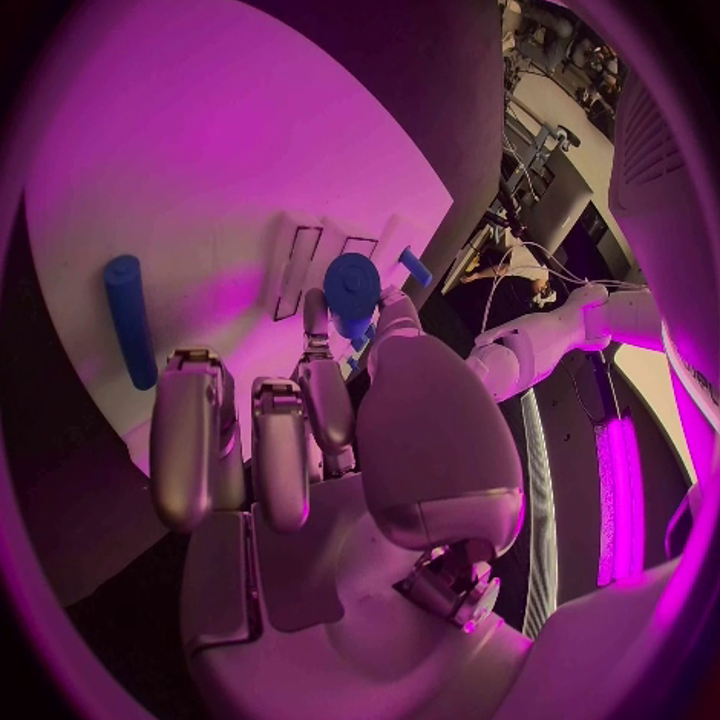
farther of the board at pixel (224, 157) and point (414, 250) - point (414, 250)
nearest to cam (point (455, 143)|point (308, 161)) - point (308, 161)
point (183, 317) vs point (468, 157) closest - point (183, 317)
